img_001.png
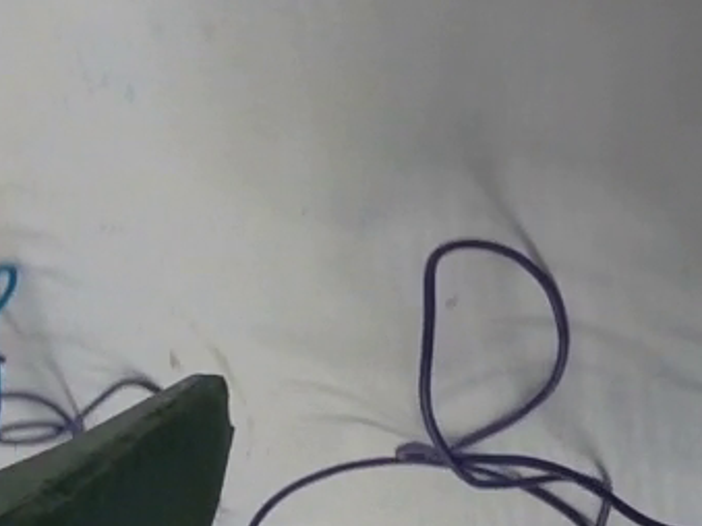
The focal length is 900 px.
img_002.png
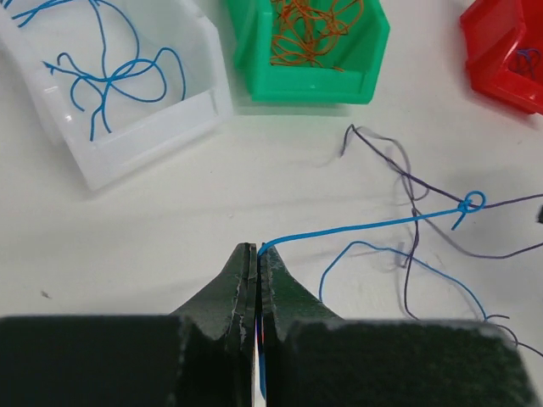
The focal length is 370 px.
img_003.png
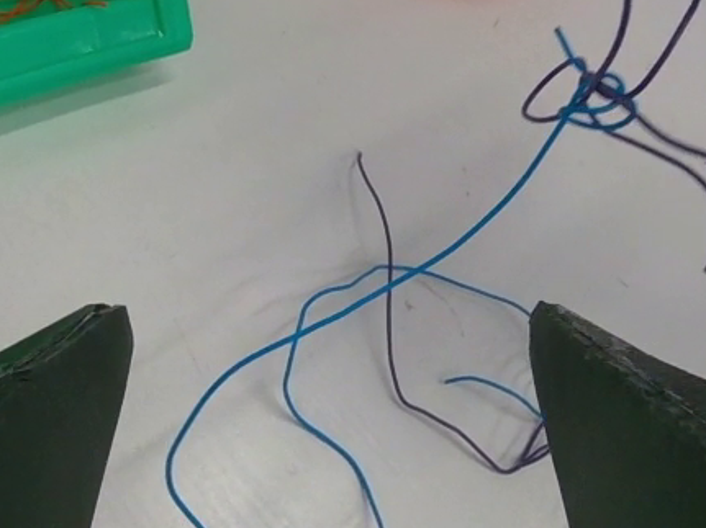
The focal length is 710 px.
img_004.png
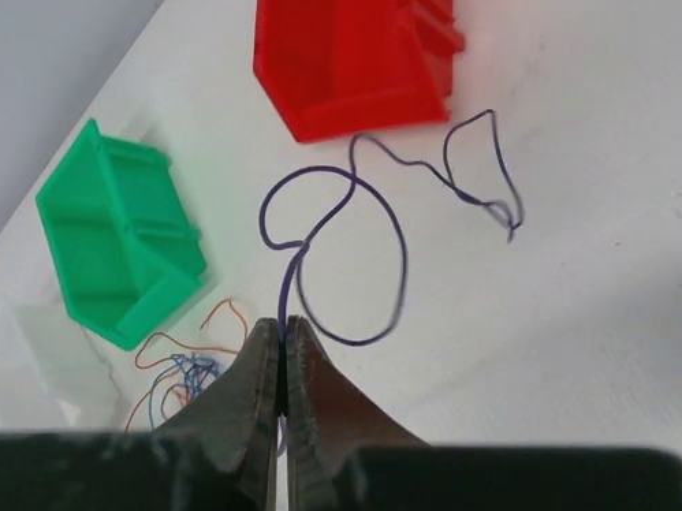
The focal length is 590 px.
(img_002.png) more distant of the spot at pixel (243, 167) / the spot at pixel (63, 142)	the spot at pixel (243, 167)
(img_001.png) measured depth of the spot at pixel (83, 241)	0.223 m
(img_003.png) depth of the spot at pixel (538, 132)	0.440 m
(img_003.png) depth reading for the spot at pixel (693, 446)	0.083 m
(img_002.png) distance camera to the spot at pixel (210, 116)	0.276 m
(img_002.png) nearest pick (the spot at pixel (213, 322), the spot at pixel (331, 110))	the spot at pixel (213, 322)
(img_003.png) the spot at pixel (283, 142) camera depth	0.356 m
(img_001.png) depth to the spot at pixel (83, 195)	0.214 m
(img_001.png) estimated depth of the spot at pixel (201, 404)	0.138 m
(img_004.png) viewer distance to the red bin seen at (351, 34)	0.446 m
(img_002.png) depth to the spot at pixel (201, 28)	0.246 m
